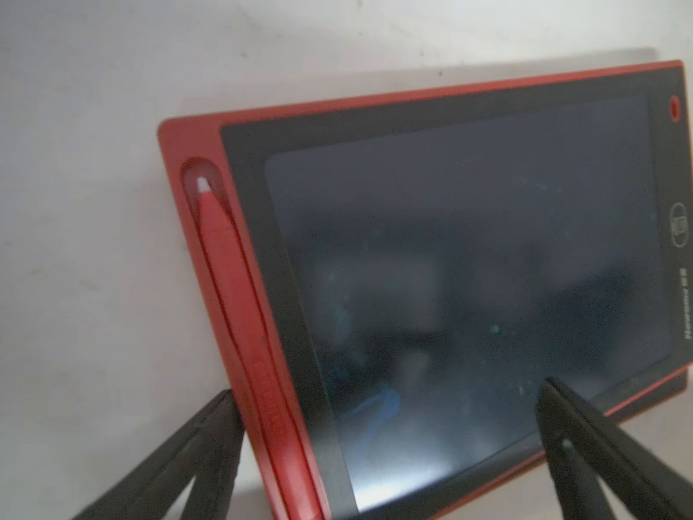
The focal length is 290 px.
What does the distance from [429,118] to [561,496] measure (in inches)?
4.40

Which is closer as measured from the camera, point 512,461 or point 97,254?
point 97,254

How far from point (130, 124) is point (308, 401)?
0.317 feet

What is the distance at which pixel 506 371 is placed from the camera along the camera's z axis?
11.2 cm

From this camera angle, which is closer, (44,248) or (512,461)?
(44,248)

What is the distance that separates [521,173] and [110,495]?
0.479ft

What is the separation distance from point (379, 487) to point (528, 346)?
0.249 ft

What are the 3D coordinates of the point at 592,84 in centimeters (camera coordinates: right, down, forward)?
(10.3, -6.9, 12.0)

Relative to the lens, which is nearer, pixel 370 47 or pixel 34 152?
pixel 34 152

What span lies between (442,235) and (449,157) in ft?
0.09

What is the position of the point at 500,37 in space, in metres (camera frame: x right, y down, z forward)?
(0.067, -0.091, 0.126)

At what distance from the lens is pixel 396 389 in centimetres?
10.0

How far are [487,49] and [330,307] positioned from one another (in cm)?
12.2

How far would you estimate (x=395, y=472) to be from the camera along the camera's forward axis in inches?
3.96

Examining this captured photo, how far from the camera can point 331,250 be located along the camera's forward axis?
0.09 metres

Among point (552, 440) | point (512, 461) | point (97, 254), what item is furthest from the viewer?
point (512, 461)

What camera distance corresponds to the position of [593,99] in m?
0.12

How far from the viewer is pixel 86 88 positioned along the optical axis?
0.285ft

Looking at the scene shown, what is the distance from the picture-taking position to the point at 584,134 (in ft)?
0.39

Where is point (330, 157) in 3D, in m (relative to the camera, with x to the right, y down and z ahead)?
(-0.005, -0.030, 0.091)

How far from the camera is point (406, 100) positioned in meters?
0.10

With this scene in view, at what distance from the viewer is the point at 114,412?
0.10 meters

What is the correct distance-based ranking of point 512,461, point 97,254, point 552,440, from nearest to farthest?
point 552,440, point 97,254, point 512,461
